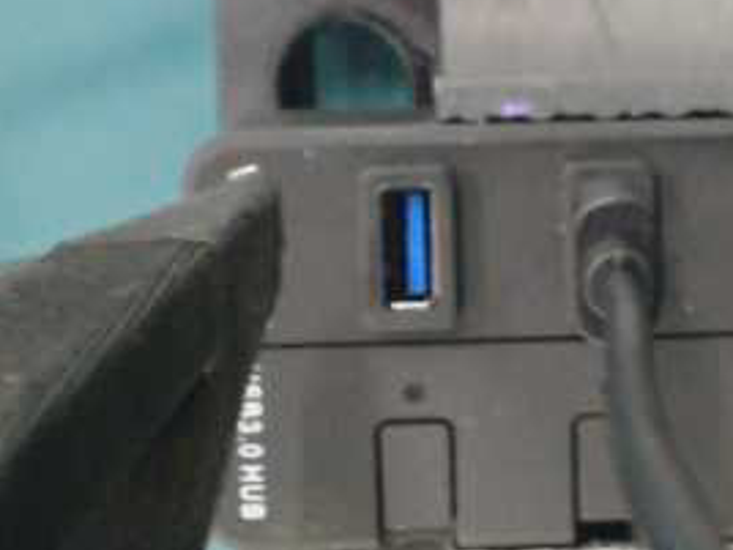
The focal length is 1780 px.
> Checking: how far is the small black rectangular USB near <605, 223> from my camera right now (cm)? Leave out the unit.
18.1
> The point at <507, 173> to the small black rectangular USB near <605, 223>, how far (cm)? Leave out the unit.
1.2
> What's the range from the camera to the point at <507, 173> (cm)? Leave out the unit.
18.5
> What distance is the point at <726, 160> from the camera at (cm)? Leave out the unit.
18.3
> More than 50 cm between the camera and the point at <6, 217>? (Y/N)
N
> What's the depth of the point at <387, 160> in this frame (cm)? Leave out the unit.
18.5
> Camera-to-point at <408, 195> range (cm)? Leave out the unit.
18.7
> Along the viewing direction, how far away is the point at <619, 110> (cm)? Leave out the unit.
18.5
